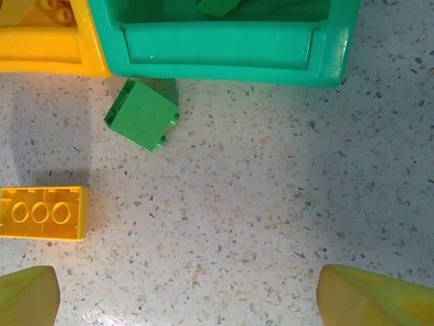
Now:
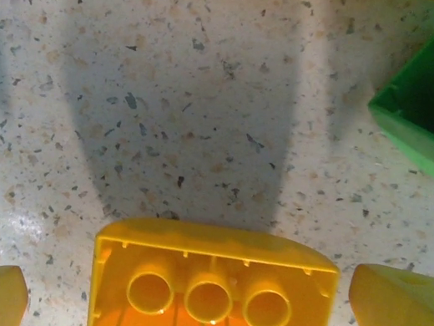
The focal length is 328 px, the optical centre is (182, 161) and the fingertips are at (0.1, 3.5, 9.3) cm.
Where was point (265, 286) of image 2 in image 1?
[61, 201]
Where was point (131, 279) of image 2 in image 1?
[13, 207]
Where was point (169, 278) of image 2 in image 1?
[26, 204]
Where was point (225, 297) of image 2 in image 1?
[45, 209]
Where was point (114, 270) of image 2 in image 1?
[9, 205]
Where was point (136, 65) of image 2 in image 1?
[34, 127]
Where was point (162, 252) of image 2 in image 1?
[24, 192]
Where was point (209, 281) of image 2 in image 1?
[40, 203]
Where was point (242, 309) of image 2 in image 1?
[52, 214]
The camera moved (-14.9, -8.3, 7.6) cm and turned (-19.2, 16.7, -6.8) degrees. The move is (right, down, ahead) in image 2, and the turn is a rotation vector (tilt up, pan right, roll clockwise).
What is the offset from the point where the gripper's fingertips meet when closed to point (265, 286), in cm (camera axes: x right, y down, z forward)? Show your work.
Same point in image 1: (61, 201)
Lens distortion: small
Without the rotation = (61, 201) rotated by (19.2, -16.7, 6.8) degrees = (-68, 62)
Parallax in x = -68 - 265 = -333 px
Pixels from centre = -68 - 182 = -250 px
Depth = (focal length * move right - pixels from centre * move ahead) / parallax = (328 * (-14.9) - (-250) * 7.6) / (-333) = (-4887.2 - (-1900)) / (-333) = -2987.2 / (-333) = 9.0 cm
Right of the camera = (x - centre x) * depth / focal length = (265 - 182) * 9.0 / 328 = 2.3 cm
Down from the camera = (y - centre y) * depth / focal length = (286 - 161) * 9.0 / 328 = 3.4 cm
Offset = (right, down, depth) - fingertips = (2.3, 3.4, 9.0) - (0.1, 3.5, 9.3) = (2.2, -0.1, -0.3) cm
If I closed now, would that point be between the fingertips? maybe
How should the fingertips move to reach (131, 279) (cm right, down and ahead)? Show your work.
Same point in image 1: (13, 207)
Lens distortion: small
Without the rotation = (13, 207) rotated by (19.2, -16.7, 6.8) degrees = (-139, 60)
Parallax in x = -139 - 131 = -270 px
Pixels from centre = -139 - 182 = -321 px
Depth = (focal length * move right - pixels from centre * move ahead) / parallax = (328 * (-14.9) - (-321) * 7.6) / (-270) = (-4887.2 - (-2439.6)) / (-270) = -2447.6 / (-270) = 9.1 cm
Right of the camera = (x - centre x) * depth / focal length = (131 - 182) * 9.1 / 328 = -1.4 cm
Down from the camera = (y - centre y) * depth / focal length = (279 - 161) * 9.1 / 328 = 3.3 cm
Offset = (right, down, depth) - fingertips = (-1.4, 3.3, 9.1) - (0.1, 3.5, 9.3) = (-1.5, -0.2, -0.2) cm
If I closed now, would that point be between the fingertips? yes
